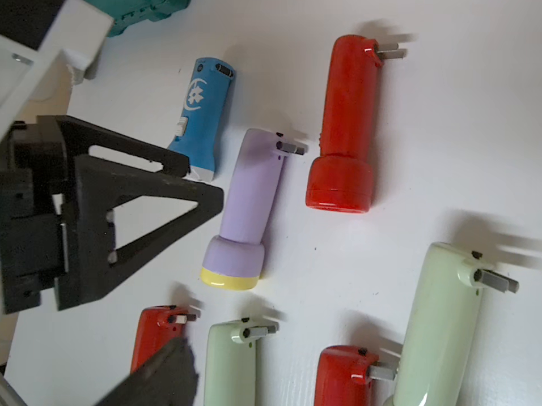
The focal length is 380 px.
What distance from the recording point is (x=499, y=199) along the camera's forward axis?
20.4 cm

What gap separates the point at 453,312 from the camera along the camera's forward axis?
195 millimetres

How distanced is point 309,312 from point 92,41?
21.9 cm

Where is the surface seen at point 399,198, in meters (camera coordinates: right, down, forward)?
(0.090, -0.002, 0.256)

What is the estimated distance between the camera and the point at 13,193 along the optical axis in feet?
0.751

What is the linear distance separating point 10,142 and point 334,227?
7.69 inches

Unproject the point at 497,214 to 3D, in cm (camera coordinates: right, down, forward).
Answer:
(13.4, 0.8, 20.4)

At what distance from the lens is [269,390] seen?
1.105 ft

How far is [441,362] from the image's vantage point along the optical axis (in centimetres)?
20.1

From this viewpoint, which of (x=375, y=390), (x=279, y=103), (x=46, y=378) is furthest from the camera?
(x=46, y=378)

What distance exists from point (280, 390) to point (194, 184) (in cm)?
16.6

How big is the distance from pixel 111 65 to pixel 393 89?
1.603 feet

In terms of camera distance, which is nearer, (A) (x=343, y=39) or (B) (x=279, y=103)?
(A) (x=343, y=39)

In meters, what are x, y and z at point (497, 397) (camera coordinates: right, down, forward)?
(0.126, 0.103, 0.202)

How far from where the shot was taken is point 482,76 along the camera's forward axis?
0.703 ft

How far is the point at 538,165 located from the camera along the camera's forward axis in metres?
0.187

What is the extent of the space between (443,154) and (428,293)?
86 mm

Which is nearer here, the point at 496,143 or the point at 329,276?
the point at 496,143

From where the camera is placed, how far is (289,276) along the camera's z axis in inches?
13.00

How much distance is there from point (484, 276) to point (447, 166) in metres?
0.074

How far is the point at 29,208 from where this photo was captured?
234mm

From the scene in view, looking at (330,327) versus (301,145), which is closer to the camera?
(330,327)

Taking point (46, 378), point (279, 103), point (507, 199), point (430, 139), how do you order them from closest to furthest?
point (507, 199)
point (430, 139)
point (279, 103)
point (46, 378)
